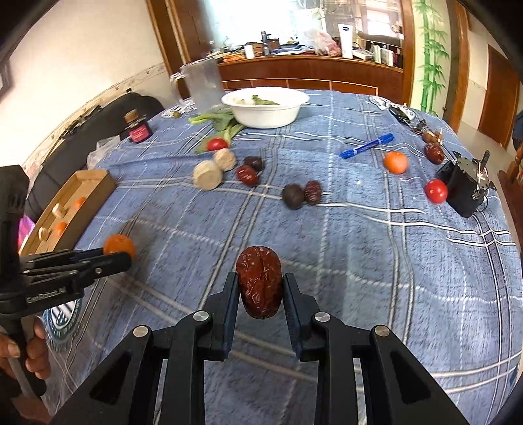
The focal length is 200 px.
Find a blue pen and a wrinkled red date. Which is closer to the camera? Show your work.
Blue pen: at (385, 139), depth: about 25.4 cm
Wrinkled red date: at (258, 266), depth: about 11.3 cm
Comparison: 11.3 < 25.4
Closer: wrinkled red date
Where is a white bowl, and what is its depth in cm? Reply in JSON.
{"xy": [253, 115], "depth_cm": 28.8}
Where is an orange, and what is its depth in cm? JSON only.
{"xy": [117, 242], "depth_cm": 16.3}
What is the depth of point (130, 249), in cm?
17.1
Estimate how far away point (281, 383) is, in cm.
10.6
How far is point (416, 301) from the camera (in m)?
0.116
